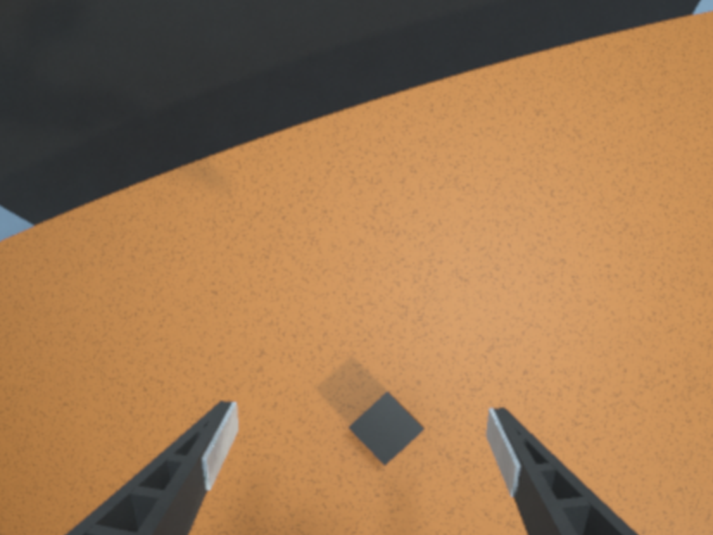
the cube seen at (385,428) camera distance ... 33.2 centimeters
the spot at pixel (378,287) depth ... 39.1 centimeters
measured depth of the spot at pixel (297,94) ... 81.2 centimeters
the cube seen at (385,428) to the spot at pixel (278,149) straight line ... 23.8 centimeters
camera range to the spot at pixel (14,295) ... 42.3 centimeters
